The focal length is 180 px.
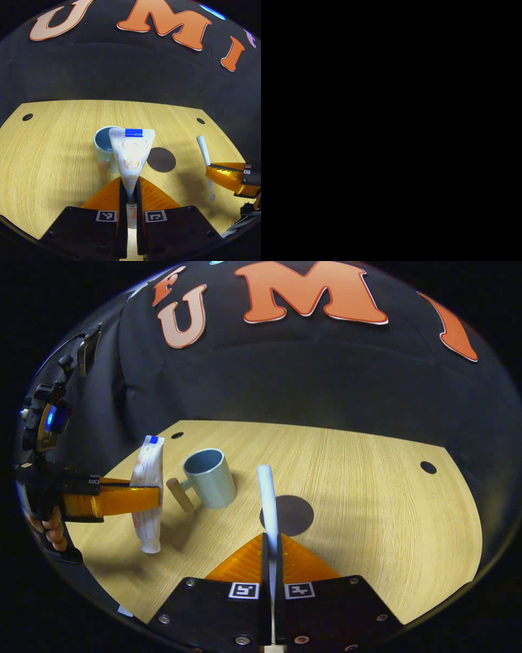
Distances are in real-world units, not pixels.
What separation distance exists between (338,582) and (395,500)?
345mm

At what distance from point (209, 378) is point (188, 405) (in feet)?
0.713

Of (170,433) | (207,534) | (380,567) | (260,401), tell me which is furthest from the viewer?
(170,433)

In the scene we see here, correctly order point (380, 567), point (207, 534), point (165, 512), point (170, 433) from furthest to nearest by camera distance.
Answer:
1. point (170, 433)
2. point (165, 512)
3. point (207, 534)
4. point (380, 567)

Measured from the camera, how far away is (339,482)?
369mm

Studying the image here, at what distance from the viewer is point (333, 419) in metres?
0.502

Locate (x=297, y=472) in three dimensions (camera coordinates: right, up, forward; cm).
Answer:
(8.8, -4.3, 41.8)

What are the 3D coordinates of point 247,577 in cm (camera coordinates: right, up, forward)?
(-0.9, -7.8, 7.8)

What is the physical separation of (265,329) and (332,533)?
0.588 m

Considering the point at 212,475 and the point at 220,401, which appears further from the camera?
the point at 220,401

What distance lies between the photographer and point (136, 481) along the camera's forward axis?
0.196 m

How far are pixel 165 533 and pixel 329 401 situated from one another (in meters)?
0.579

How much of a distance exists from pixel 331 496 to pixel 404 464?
26.0cm

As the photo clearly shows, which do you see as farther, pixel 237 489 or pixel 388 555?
pixel 237 489

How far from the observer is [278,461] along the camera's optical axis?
0.464 meters

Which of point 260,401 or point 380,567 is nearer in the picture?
point 380,567

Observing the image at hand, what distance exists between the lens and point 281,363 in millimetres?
437

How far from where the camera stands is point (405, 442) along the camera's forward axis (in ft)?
1.401

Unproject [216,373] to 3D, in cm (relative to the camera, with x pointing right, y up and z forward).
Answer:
(-16.0, 34.3, 54.9)

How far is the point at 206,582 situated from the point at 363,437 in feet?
1.863

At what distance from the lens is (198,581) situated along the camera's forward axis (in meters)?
0.064

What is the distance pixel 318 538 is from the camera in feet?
0.874

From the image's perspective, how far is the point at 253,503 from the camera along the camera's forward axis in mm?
349
